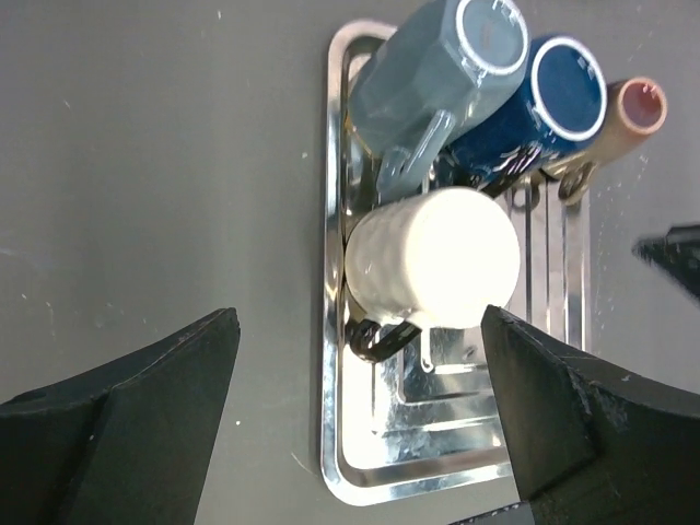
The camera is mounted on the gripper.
How wide is the cream ribbed mug located at (x=432, y=257) from the gripper's point of view? In cm, please. Just the number.
11.6
Compare the metal tray with the cream ribbed mug located at (x=432, y=257): which one is closer to the camera?
cream ribbed mug
Estimate the real-world distance between the grey-blue mug located at (x=427, y=77) and the metal tray located at (x=334, y=328). In cm, please. Just the number.
17.1
